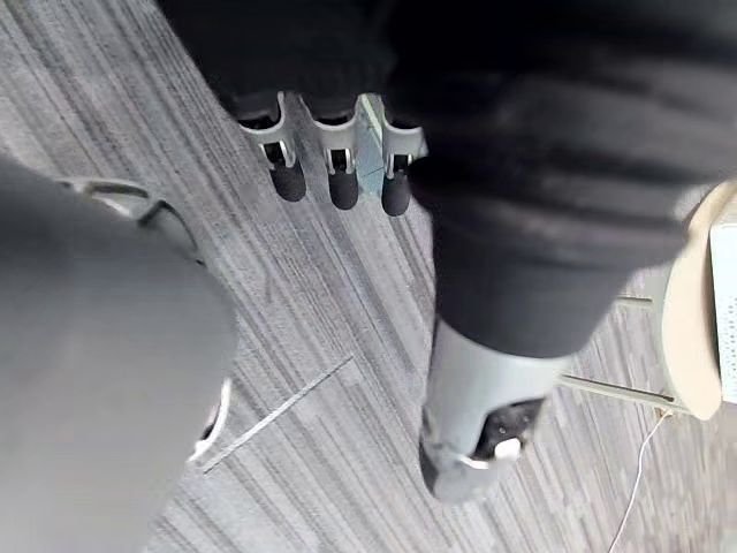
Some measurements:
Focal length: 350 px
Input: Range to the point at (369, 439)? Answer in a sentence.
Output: I'd say 729 mm.
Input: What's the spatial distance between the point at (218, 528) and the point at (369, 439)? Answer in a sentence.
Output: I get 301 mm.
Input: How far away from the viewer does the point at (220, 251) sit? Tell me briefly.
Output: 567 mm.
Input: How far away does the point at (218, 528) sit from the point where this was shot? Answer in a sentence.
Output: I'd say 576 mm.
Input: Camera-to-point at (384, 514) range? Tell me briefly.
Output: Somewhere near 754 mm.
